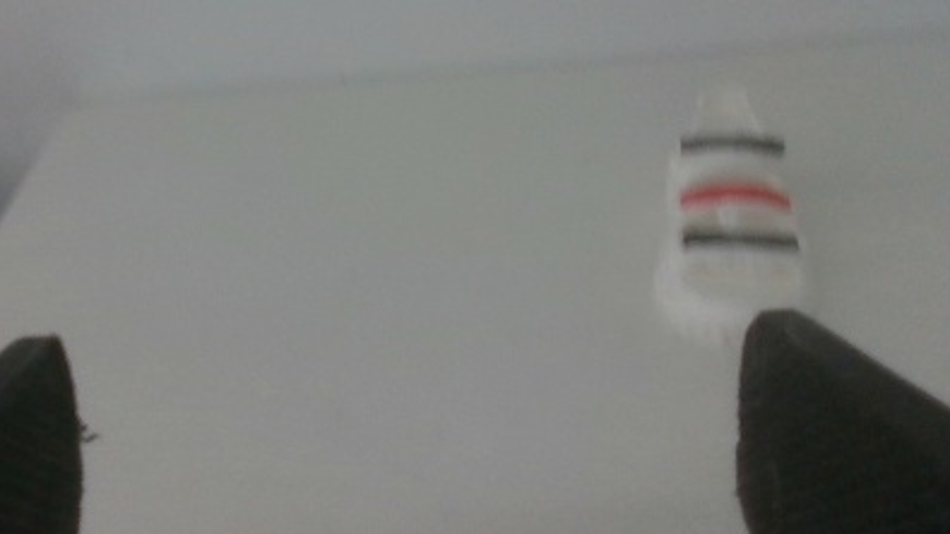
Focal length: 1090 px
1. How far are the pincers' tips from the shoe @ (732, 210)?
31.3 cm
